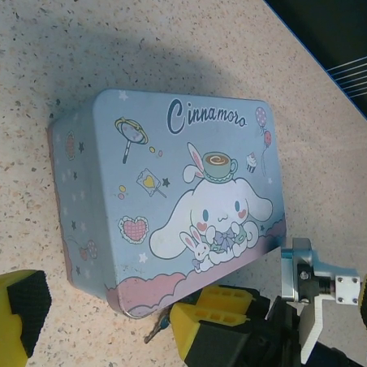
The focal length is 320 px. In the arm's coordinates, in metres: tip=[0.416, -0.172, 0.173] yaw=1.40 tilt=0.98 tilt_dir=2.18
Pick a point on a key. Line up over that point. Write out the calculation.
Key: at (155, 331)
Spot straight below the gripper: (23, 250)
Offset right in the picture ~ 0.107 m
Offset up in the picture ~ -0.073 m
Picture right, in the arm's axes = (cos(yaw), sin(yaw)) = (cos(1.40), sin(1.40)) = (0.170, 0.985)
Picture up, in the arm's axes = (-sin(yaw), cos(yaw)) = (-0.985, 0.170)
Move = offset right * picture right + offset up * picture up = 0.107 * (0.170, 0.985) + (-0.073) * (-0.985, 0.170) = (0.090, 0.093) m
Goal = tip + move = (0.416, -0.172) + (0.090, 0.093) = (0.506, -0.079) m
Distance to move = sqrt(0.090**2 + 0.093**2) = 0.129 m
Lined up before the move (within 0.02 m)? 0.129 >= 0.02, so no
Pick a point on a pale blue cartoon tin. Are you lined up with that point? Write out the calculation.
Pale blue cartoon tin: at (182, 197)
Spot straight below the gripper: (23, 250)
Offset right in the picture ~ 0.067 m
Offset up in the picture ~ 0.035 m
Picture right, in the arm's axes = (cos(yaw), sin(yaw)) = (cos(1.40), sin(1.40)) = (0.170, 0.985)
Picture up, in the arm's axes = (-sin(yaw), cos(yaw)) = (-0.985, 0.170)
Move = offset right * picture right + offset up * picture up = 0.067 * (0.170, 0.985) + 0.035 * (-0.985, 0.170) = (-0.023, 0.072) m
Goal = tip + move = (0.416, -0.172) + (-0.023, 0.072) = (0.393, -0.100) m
Distance to move = sqrt((-0.023)**2 + 0.072**2) = 0.076 m
Lined up (within 0.02 m)? 0.076 >= 0.02, so no
